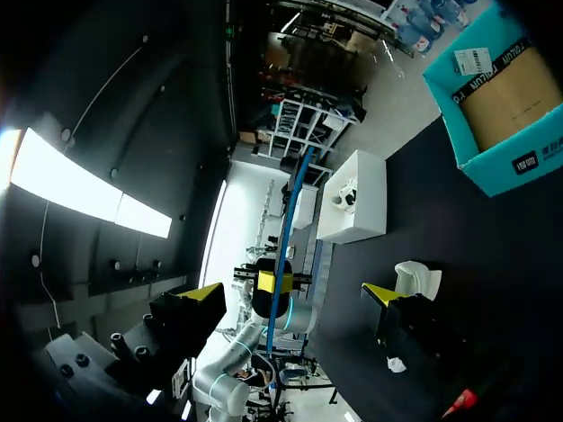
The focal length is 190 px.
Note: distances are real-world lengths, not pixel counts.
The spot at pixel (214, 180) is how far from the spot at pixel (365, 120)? 4.09 m
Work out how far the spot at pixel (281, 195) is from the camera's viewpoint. 5.09 m
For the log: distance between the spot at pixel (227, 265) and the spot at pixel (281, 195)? 2.36 m
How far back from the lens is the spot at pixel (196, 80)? 2.81 m
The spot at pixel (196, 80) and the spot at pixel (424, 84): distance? 3.77 m
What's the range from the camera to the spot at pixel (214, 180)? 5.04 m
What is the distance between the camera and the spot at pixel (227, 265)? 4.61 m
